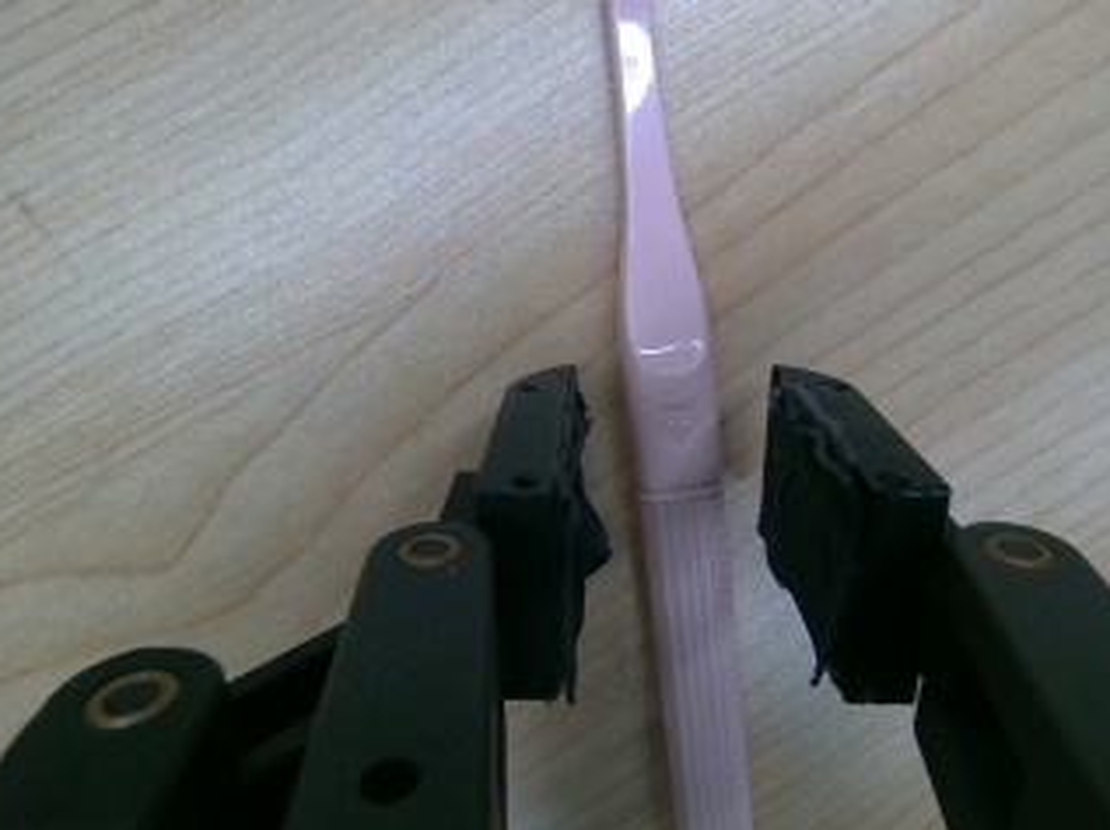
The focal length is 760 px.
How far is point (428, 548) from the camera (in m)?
0.07
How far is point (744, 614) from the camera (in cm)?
12.1
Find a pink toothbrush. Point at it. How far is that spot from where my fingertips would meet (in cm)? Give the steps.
Where the fingertips would meet: at (666, 434), depth ≈ 11.2 cm
Pink toothbrush: at (663, 309), depth ≈ 10.7 cm
Forward = object depth − fingertip depth = 10.7 − 11.2 = -0.5 cm
Right of the fingertips ≈ -0.1 cm
Down from the fingertips ≈ -1.8 cm
Total distance = √(forward² + right² + down²) = √((-0.5)² + (-0.1)² + (-1.8)²) = 1.9 cm
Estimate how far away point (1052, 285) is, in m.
0.11
